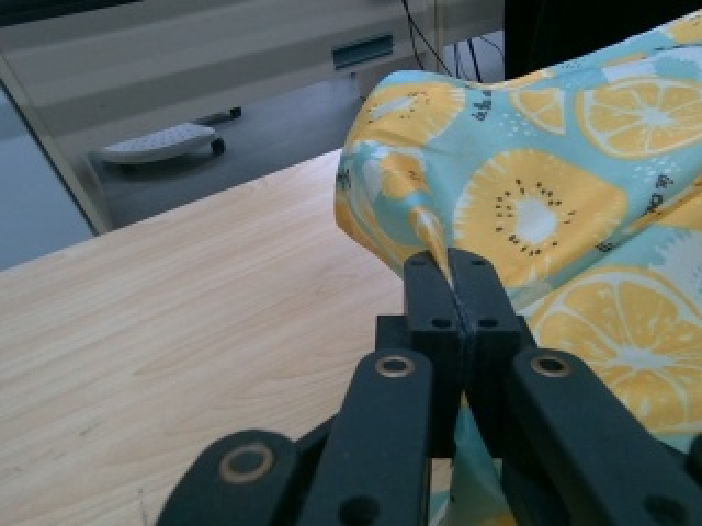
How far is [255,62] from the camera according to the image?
4.371 ft

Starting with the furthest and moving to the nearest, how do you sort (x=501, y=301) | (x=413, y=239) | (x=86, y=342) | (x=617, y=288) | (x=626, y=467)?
(x=86, y=342)
(x=617, y=288)
(x=413, y=239)
(x=501, y=301)
(x=626, y=467)

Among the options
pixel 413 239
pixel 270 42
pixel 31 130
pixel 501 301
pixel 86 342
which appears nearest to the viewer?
pixel 501 301

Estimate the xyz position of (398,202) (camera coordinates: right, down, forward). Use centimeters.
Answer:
(1.3, -1.7, 13.1)

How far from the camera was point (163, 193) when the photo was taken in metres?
1.651

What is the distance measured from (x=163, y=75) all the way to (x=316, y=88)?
1.068 meters

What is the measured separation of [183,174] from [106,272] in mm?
1441

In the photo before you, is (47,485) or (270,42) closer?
(47,485)

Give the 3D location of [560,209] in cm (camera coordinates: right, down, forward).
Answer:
(7.8, -2.0, 17.0)

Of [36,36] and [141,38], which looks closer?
[36,36]

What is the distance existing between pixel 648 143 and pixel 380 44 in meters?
1.427

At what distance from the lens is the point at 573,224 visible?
0.549 ft

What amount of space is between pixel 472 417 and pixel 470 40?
1826 millimetres

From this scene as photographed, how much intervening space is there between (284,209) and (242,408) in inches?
7.99

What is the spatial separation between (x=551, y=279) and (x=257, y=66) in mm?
1341

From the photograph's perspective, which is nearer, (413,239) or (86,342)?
(413,239)

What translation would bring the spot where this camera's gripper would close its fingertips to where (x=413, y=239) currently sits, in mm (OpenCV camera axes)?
(-3, -13, 18)

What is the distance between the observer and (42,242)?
1.275 meters

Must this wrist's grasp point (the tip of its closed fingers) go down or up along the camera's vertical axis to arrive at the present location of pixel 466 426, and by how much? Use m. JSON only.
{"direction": "down", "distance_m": 0.022}

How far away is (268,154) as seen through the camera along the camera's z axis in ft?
5.821

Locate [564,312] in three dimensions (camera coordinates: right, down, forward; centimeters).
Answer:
(7.6, 1.8, 16.3)

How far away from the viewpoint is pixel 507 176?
17.2 centimetres

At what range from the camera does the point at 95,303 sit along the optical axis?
1.206 feet

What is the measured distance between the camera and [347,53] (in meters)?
1.432

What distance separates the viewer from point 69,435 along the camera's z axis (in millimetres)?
280

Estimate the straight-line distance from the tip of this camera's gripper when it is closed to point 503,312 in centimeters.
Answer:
2.8

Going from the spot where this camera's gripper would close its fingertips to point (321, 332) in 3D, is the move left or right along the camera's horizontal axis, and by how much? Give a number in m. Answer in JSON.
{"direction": "left", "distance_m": 0.039}
